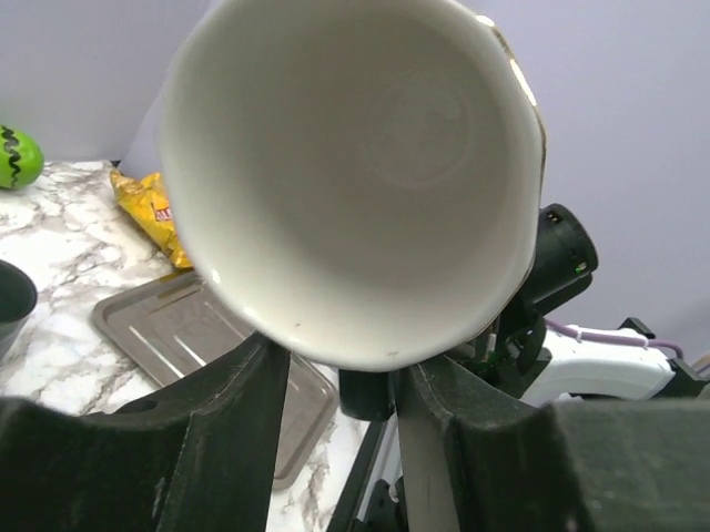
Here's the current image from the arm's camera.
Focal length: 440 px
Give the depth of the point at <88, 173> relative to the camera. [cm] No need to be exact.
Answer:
Roughly 77 centimeters from the viewpoint.
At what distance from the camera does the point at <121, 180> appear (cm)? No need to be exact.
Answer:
I'd say 73 centimeters.
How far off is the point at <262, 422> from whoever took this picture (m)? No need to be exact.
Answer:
It's about 0.10 meters away.
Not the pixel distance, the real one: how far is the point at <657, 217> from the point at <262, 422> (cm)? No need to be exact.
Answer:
Somewhere around 74 centimeters.
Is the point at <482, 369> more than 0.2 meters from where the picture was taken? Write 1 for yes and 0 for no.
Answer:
1
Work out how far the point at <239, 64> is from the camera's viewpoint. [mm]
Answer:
Depth: 93 millimeters.
